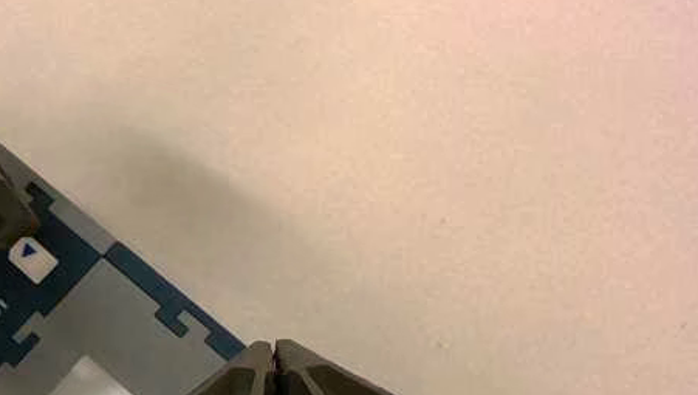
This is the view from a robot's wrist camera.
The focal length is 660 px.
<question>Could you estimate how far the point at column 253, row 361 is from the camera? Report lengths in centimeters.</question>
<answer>12.1 centimeters</answer>
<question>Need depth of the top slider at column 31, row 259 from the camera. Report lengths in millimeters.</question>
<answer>281 millimeters</answer>
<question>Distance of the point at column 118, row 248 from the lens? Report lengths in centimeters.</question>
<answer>28.9 centimeters</answer>
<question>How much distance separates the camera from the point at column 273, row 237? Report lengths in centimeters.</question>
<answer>39.0 centimeters</answer>
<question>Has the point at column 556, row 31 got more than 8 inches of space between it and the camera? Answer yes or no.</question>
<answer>Yes</answer>
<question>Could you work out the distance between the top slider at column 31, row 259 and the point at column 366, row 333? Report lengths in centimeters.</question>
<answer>18.5 centimeters</answer>
